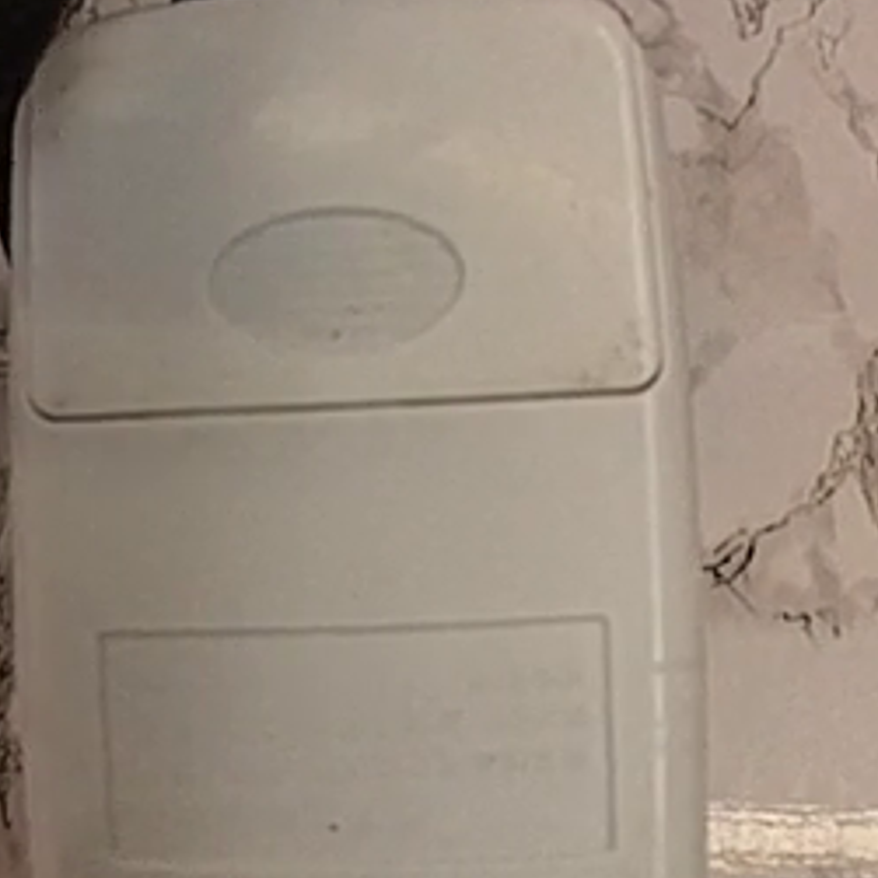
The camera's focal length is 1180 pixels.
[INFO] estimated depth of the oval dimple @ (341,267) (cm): 8.7
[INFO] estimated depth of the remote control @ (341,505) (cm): 8.5
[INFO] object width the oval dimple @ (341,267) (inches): 0.4
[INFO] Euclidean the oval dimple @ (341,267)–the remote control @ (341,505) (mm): 17
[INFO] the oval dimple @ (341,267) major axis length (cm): 1.9
